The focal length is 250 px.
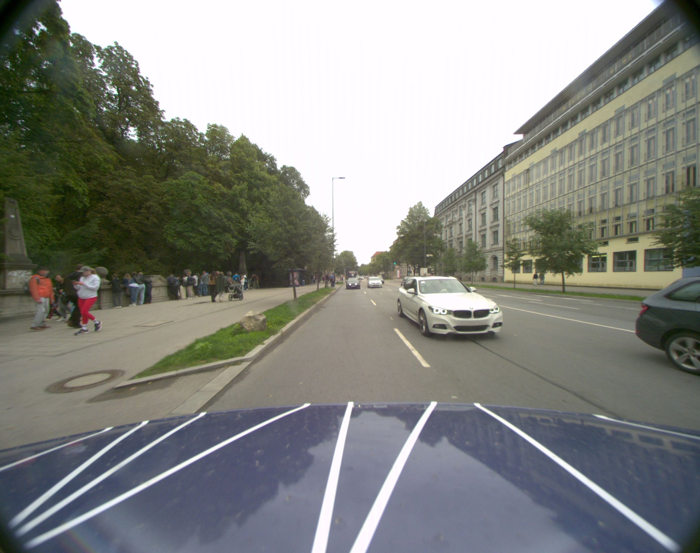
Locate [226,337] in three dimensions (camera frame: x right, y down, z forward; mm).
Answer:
(-3239, 1522, 6388)

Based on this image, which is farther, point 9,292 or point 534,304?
point 534,304

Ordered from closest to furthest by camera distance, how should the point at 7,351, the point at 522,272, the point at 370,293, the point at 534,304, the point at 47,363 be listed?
the point at 47,363 → the point at 7,351 → the point at 534,304 → the point at 370,293 → the point at 522,272

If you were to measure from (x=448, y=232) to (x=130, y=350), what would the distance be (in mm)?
66538

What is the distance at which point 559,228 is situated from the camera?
19.7 metres

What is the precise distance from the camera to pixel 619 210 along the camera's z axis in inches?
919

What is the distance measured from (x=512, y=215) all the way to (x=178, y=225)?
4446 cm

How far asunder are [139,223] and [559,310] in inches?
1120

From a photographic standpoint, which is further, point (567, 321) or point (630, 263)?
point (630, 263)

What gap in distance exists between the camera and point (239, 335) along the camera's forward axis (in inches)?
235

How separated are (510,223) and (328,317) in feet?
133

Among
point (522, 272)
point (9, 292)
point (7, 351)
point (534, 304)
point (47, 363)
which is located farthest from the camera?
point (522, 272)

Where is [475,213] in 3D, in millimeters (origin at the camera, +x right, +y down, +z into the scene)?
(25504, -13571, 50661)

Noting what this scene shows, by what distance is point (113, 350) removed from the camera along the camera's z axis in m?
5.42

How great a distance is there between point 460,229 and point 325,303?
5269cm

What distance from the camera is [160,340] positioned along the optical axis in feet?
20.7

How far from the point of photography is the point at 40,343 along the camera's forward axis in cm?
594

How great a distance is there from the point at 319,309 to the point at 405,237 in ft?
169

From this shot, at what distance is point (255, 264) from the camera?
35.4 meters

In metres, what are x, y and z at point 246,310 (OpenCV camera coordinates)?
(-4.88, 1.44, 11.43)

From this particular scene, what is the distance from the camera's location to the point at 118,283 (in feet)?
37.4

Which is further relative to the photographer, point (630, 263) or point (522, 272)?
point (522, 272)

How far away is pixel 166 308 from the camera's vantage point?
40.5ft
